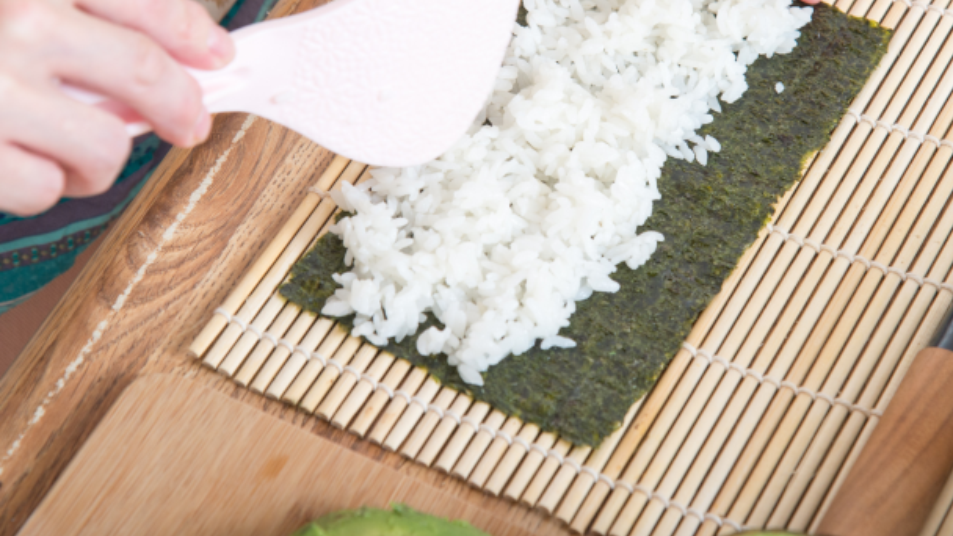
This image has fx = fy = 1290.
the sheet of nori longest visible dimension: 0.20 m.
